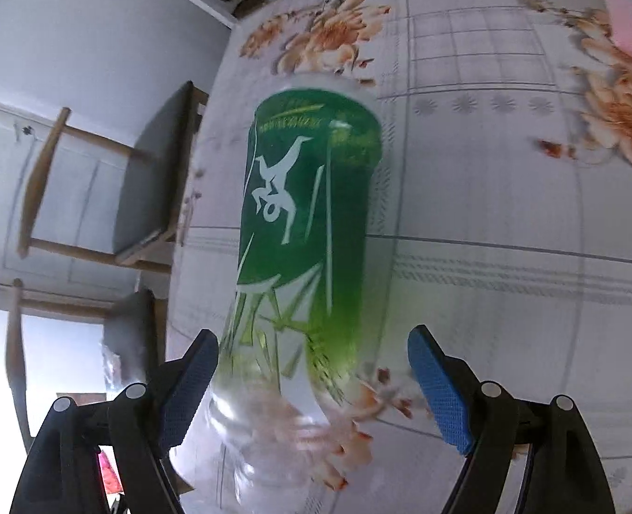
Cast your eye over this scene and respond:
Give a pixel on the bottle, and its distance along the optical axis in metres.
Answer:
[309, 229], 0.106 metres

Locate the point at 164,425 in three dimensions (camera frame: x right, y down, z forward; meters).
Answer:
(-0.041, 0.046, 0.061)

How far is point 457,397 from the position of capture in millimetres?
69

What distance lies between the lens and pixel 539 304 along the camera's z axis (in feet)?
0.331

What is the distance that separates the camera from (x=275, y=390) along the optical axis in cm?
10.0

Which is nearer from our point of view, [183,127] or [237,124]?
[237,124]

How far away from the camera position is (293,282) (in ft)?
0.343

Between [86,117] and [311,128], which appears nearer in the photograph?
[311,128]

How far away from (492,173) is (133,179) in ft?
2.467

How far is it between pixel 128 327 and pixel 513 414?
22.48 inches

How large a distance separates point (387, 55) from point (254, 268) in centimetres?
18.7

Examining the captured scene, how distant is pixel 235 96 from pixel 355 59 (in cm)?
15.1

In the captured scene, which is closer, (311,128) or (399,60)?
(311,128)

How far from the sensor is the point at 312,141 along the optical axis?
108 millimetres

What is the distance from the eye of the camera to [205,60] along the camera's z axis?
3.768 feet

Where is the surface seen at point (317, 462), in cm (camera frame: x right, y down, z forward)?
(0.2, 12.5, 14.4)

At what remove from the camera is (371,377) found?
140 millimetres

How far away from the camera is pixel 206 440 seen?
19.8cm
